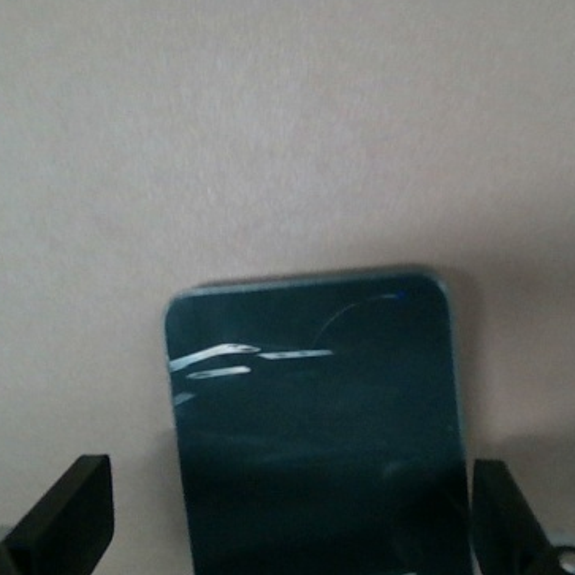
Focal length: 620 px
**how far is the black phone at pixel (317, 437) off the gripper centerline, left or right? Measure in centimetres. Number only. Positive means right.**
0.5

